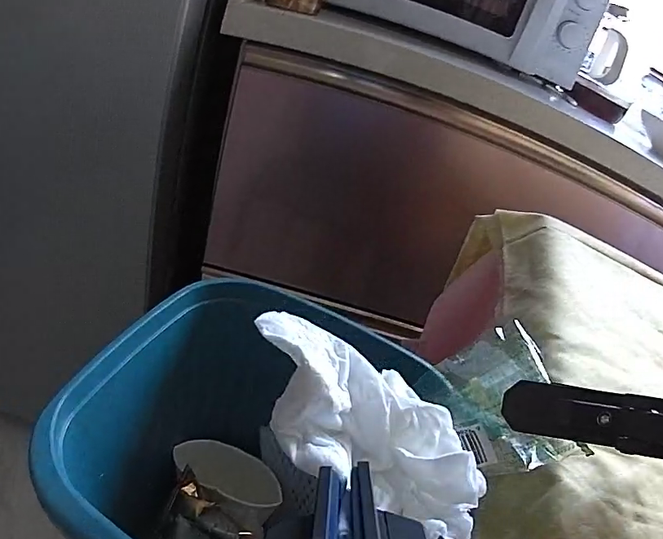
Prompt: Pixel (212, 483) vs pixel (55, 402): how much deeper into the scene is the first? Reply in plain English.
Response: Around 13.1 cm, I think.

Prompt: Is the camera closer to pixel (324, 86) than to pixel (550, 371)? Yes or no?
Response: no

Prompt: Check: pixel (461, 270) nearer than 100 cm to camera? Yes or no?
Response: yes

Prompt: Pixel (12, 66) — depth? Reply in plain English.
Response: Looks like 46.1 cm.

Prompt: Tell me how far it is between pixel (550, 371) and pixel (461, 270). Reply in plain English.
Response: The distance is about 28.1 cm.

Prompt: What's the depth to pixel (392, 141)? Reply in plain English.
Response: About 58.7 cm from the camera.

